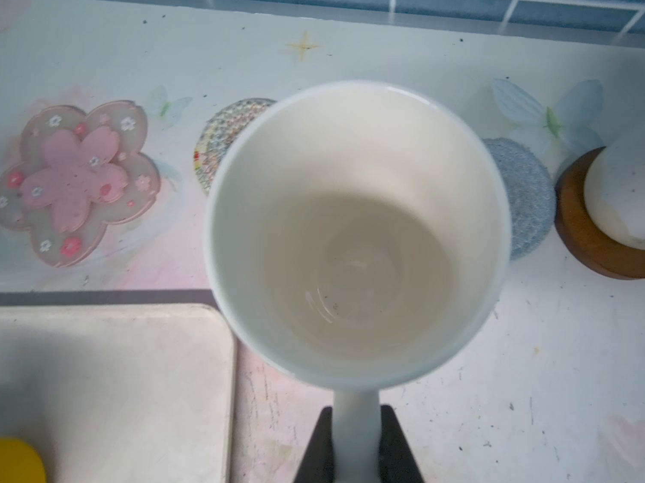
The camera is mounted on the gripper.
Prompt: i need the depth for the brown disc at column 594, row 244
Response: 8.4 inches

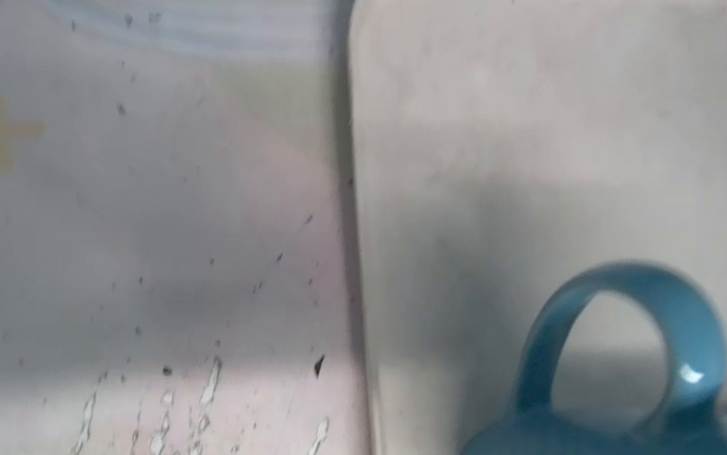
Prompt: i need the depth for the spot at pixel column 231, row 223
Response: 6.7 inches

